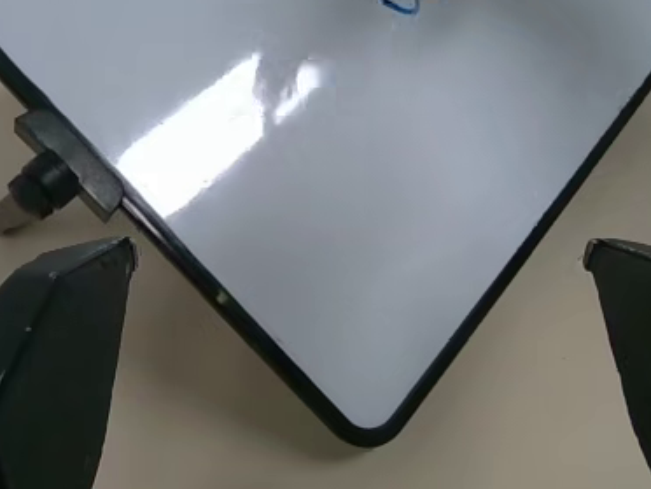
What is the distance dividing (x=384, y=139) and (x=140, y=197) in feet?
0.24

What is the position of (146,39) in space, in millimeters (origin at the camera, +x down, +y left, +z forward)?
(-55, 48, 179)

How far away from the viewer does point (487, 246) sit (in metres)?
0.21

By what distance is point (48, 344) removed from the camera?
7.0cm

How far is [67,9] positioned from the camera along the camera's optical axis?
0.17 meters

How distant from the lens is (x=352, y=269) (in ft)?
0.63

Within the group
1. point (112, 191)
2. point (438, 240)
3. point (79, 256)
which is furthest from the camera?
point (438, 240)

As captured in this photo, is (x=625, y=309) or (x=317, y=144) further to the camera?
(x=317, y=144)

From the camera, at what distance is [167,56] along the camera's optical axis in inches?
7.10

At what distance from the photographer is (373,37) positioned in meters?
0.21

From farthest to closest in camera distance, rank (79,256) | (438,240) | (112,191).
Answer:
(438,240) > (112,191) > (79,256)

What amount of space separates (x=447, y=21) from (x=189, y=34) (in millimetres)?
87

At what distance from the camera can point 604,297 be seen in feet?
0.34

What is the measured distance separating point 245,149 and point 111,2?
53mm

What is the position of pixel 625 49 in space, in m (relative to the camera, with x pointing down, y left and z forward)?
(-0.072, -0.111, 0.252)

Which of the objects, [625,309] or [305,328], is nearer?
[625,309]

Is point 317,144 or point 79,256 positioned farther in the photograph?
point 317,144

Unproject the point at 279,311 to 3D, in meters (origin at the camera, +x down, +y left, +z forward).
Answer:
(0.017, 0.012, 0.182)

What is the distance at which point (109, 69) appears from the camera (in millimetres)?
173

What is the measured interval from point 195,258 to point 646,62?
0.19 m

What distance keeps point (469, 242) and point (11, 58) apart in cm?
13.7

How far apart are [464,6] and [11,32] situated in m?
0.14

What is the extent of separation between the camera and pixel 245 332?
0.586ft
